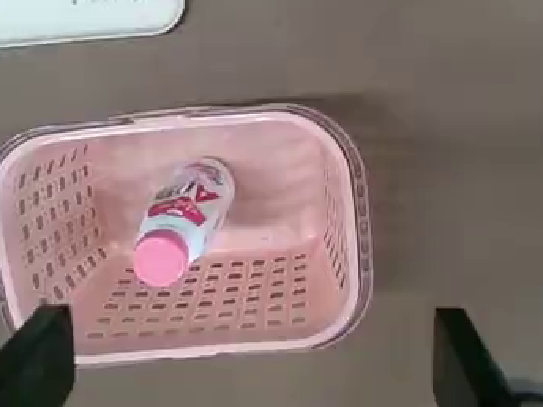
Prompt: Can you estimate how wide the cap actually is? Reply in plain English.
Response: Approximately 1.6 inches.

Prompt: Can you tell how far the small bottle is from the camera? Reply in plain English.
Response: The camera is 19.2 inches from the small bottle.

